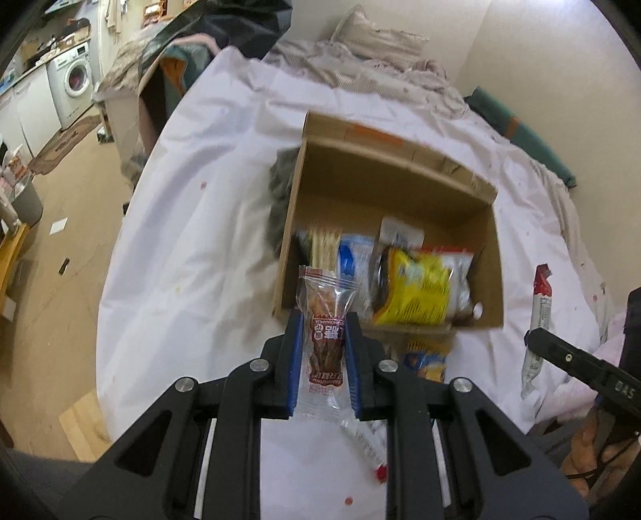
Question: Seen from the camera, which is farther off, the yellow bag seen at [412, 291] or the grey cloth seen at [280, 192]?
Answer: the grey cloth

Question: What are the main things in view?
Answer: Cardboard box, packaged snacks, white sheet, washing machine, gripper

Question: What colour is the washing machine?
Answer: White

Question: distance from the brown snack seen at [327, 340] to the grey cloth seen at [280, 192] (inches)? Round it.
Answer: 11 inches

Question: How far would I have to move to get from the white tablecloth seen at [192, 248] to the yellow bag seen at [412, 291] in a straight line (inches)? Round it.
Answer: 11 inches

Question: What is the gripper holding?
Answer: A clear-wrapped brown snack

Question: Which is nearer in depth, the brown snack seen at [327, 340] or the white tablecloth seen at [192, 248]?
Answer: the brown snack

